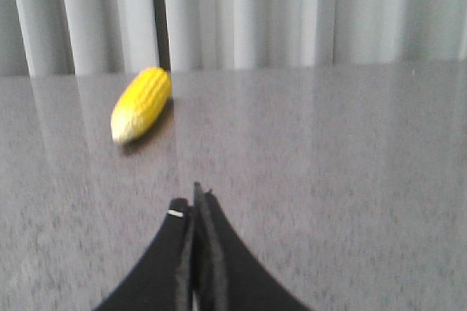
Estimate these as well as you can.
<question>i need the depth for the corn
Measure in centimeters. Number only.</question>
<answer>45.7</answer>
